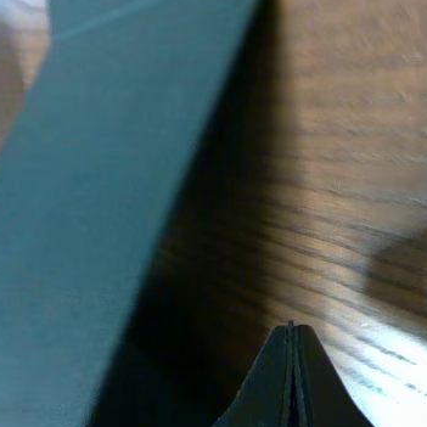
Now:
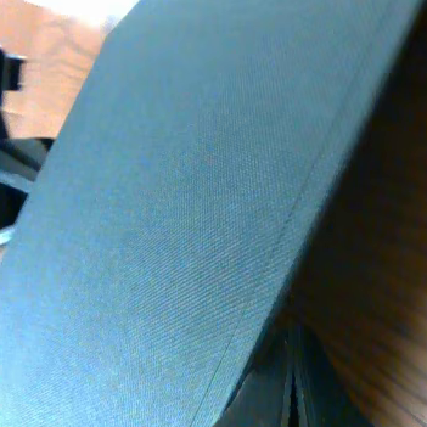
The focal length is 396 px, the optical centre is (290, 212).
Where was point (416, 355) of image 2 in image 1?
[283, 197]
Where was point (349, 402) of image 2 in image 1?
on the gripper
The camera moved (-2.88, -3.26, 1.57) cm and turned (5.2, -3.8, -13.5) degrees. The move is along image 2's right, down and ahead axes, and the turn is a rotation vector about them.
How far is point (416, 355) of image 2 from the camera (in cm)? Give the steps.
In image 1: (283, 197)
Lens distortion: small
With the camera's turn undone = (283, 197) rotated by (-5.2, 3.8, 13.5) degrees = (309, 235)
Parallax in y = 235 - 355 = -120 px
Pixels from centre = 235 - 212 = 23 px
Depth = (focal length * move down - pixels from centre * move ahead) / parallax = (396 * (-3.26) - 23 * 1.57) / (-120) = (-1290.96 - 36.11) / (-120) = -1327.07 / (-120) = 11.1 cm
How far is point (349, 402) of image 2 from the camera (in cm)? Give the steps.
In image 1: it moves with the camera, so can't triangulate
Estimated depth ~ 6.0 cm
